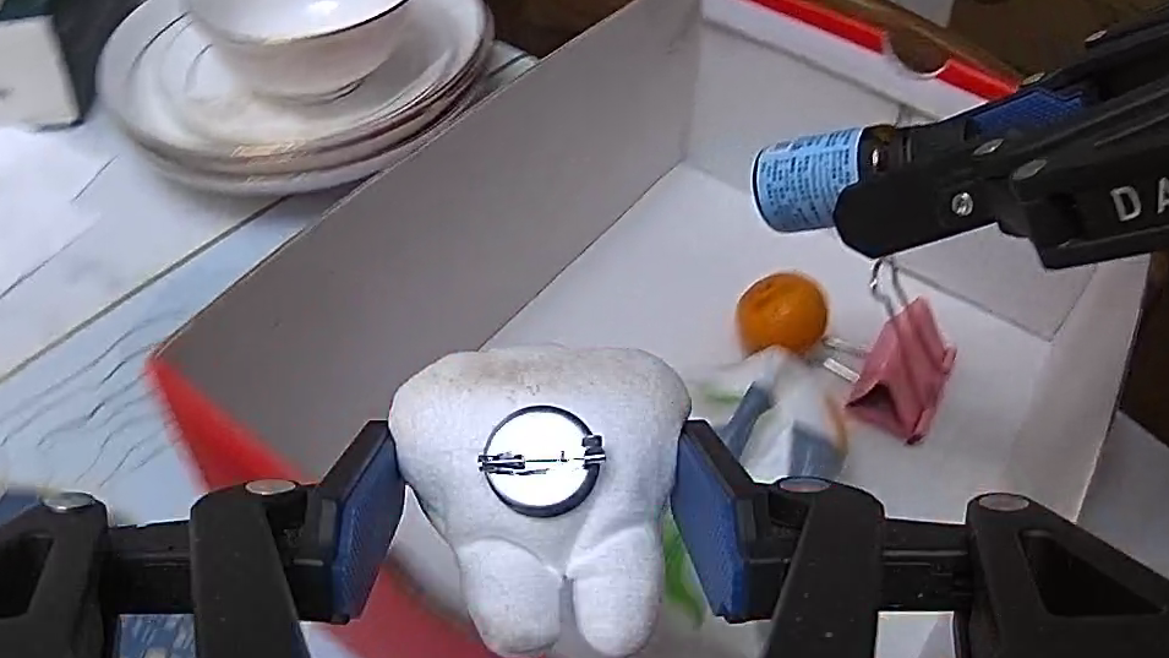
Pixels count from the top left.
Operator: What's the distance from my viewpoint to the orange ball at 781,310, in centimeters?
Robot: 34.1cm.
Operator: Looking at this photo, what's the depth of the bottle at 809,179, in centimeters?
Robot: 22.0cm.
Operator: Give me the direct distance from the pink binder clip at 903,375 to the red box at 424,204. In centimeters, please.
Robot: 19.1cm.
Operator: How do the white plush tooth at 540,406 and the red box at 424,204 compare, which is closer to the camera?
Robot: The white plush tooth.
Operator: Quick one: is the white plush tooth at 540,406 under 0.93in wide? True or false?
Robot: False.
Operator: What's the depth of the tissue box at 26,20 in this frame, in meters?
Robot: 0.428m.
